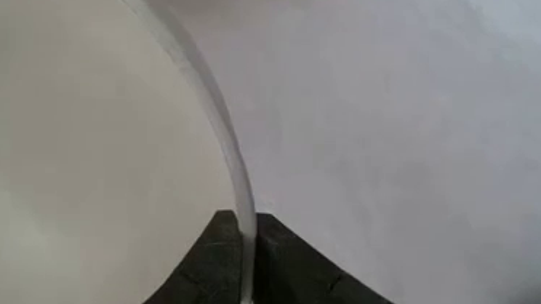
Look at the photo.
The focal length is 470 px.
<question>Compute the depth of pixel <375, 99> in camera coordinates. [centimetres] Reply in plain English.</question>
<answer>In this image, the depth of pixel <375, 99> is roughly 38.3 cm.</answer>
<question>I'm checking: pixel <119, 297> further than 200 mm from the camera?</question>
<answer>No.</answer>
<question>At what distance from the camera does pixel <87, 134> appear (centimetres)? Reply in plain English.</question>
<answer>From the lens, pixel <87, 134> is about 12.8 cm away.</answer>
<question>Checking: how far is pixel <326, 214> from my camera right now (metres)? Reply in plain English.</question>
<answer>Pixel <326, 214> has a depth from the camera of 0.423 m.</answer>
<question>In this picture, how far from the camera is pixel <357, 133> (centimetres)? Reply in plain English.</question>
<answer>From where the picture was taken, pixel <357, 133> is about 39.5 cm away.</answer>
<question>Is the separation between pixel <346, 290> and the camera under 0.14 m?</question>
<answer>Yes.</answer>
